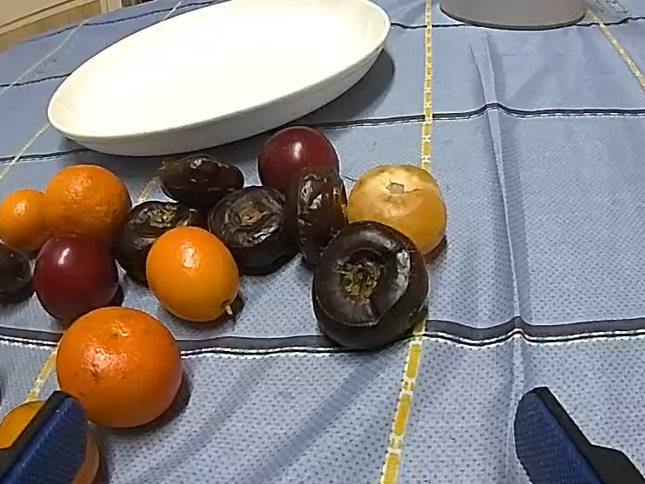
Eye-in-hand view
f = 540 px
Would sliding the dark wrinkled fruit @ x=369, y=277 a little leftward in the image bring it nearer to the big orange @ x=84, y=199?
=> yes
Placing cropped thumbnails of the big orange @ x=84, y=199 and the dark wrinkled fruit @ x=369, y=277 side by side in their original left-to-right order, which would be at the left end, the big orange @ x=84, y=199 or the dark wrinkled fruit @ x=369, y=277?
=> the big orange
